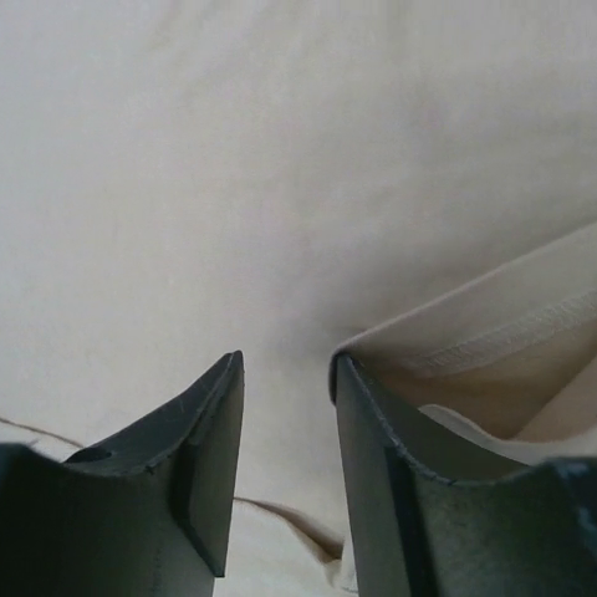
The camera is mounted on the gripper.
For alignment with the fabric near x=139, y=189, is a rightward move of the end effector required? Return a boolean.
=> false
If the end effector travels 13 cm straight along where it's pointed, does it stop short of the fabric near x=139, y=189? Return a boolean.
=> false
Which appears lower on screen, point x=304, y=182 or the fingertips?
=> the fingertips
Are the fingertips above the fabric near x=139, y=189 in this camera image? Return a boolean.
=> false
